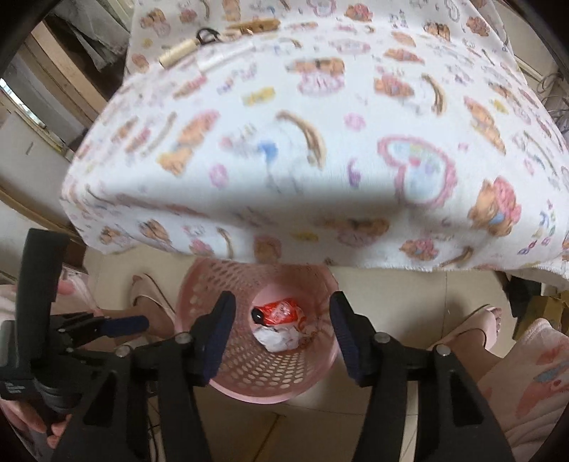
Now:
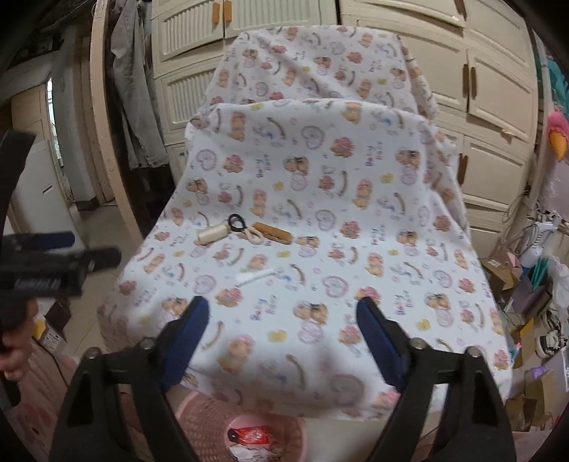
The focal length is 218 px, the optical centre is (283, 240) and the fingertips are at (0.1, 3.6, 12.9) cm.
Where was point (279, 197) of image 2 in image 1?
out of view
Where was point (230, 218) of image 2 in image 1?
[199, 34]
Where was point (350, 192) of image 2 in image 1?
out of view
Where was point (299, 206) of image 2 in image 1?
out of view
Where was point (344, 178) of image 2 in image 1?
out of view
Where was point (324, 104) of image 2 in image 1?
out of view
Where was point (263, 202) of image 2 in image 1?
[236, 4]
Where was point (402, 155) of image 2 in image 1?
out of view
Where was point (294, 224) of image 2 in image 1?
[282, 16]
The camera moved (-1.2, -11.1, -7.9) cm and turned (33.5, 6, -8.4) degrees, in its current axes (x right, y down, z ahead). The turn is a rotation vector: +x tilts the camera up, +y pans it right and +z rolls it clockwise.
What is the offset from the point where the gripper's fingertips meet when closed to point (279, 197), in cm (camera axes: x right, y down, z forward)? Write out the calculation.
In image 1: out of view, so can't triangulate
Depth ≈ 34.1 cm
Right of the camera = (x - centre x) × depth / focal length = (279 - 283) × 34.1 / 218 = -0.6 cm
Down from the camera = (y - centre y) × depth / focal length = (197 - 240) × 34.1 / 218 = -6.7 cm
From the fingertips = (right, down, depth) - fingertips = (-0.6, -6.7, 34.1) - (0.1, 3.6, 12.9) = (-0.7, -10.3, 21.2) cm
Between the fingers? no
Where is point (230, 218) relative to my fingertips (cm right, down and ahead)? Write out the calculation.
In image 1: (199, 34)
Lens distortion: too large to triangulate
Depth ≈ 36.0 cm
Right of the camera = (x - centre x) × depth / focal length = (230 - 283) × 36.0 / 218 = -8.8 cm
Down from the camera = (y - centre y) × depth / focal length = (218 - 240) × 36.0 / 218 = -3.6 cm
From the fingertips = (right, down, depth) - fingertips = (-8.8, -3.6, 36.0) - (0.1, 3.6, 12.9) = (-8.9, -7.2, 23.1) cm
Between the fingers? no
